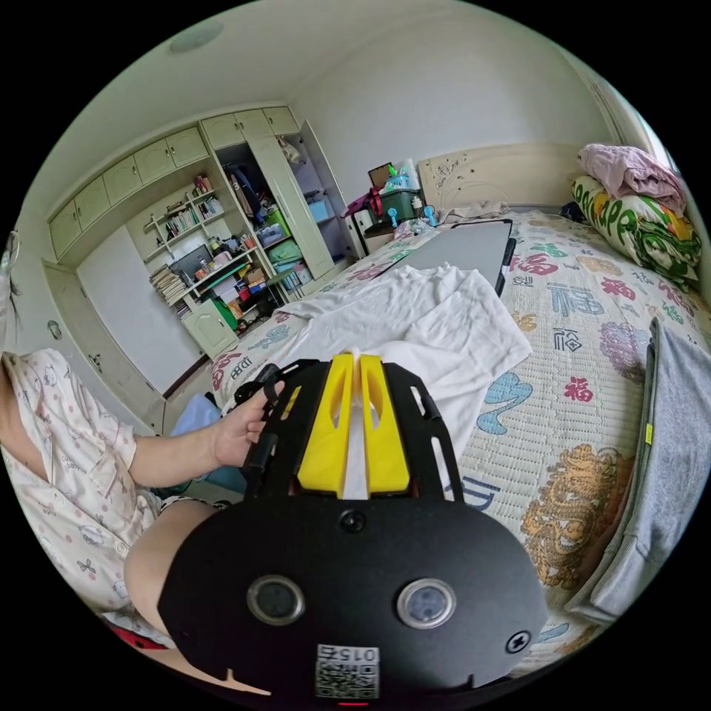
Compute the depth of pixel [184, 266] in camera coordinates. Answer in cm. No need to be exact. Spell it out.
Two hundred forty-eight centimetres.
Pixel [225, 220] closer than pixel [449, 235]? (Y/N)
N.
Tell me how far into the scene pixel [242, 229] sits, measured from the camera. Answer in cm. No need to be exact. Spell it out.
Two hundred seventy-five centimetres.
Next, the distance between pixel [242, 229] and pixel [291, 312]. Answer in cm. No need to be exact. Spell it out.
Two hundred eighty-six centimetres.
